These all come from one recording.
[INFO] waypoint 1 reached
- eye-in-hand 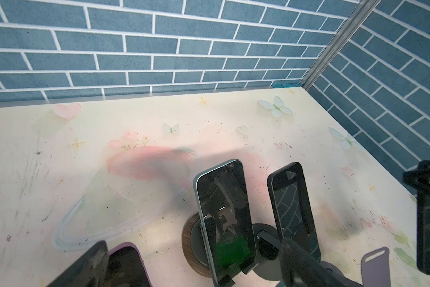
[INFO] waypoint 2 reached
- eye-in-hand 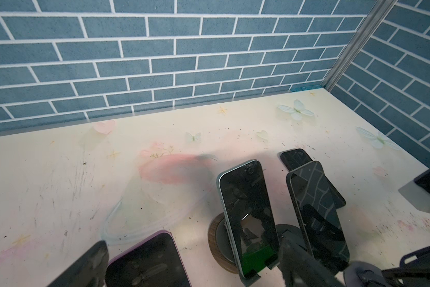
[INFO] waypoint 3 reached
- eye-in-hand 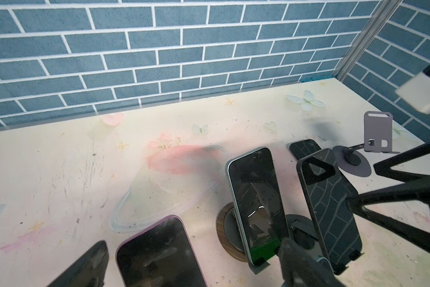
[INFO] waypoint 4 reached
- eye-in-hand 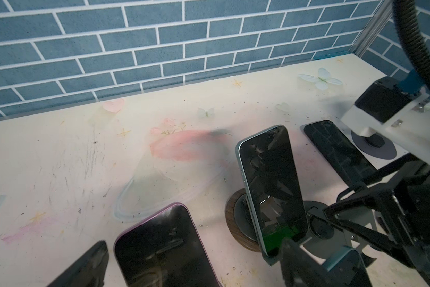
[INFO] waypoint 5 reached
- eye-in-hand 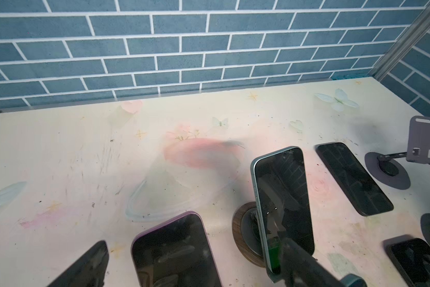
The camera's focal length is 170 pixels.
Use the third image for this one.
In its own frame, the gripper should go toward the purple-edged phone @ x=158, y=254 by 0.033 meters left and 0.082 meters down.
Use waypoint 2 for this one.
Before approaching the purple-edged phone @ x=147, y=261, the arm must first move 0.044 meters left and 0.086 meters down.
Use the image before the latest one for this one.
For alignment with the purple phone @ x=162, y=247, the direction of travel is left.
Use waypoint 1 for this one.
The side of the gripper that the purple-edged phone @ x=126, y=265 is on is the left.
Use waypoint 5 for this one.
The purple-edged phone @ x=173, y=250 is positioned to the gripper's left.
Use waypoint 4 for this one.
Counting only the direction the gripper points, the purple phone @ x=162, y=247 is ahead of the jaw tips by 0.041 meters.
